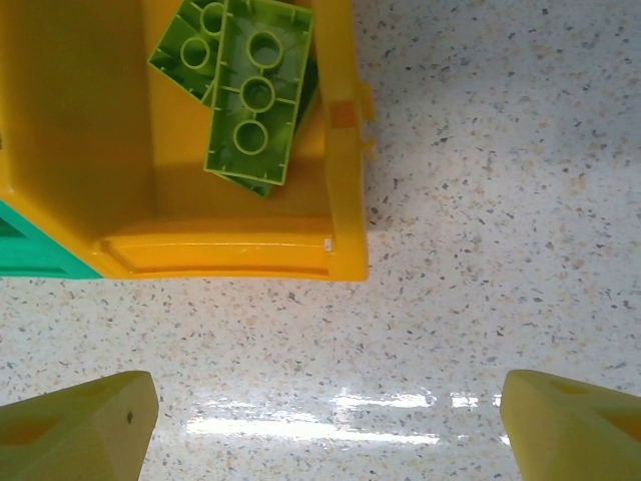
For the fingers to line up with the green bin @ (31,251), the hand should shift 13.0 cm left.
For the fingertips to be even with the green bin @ (31,251), the arm must advance 8.4 cm.
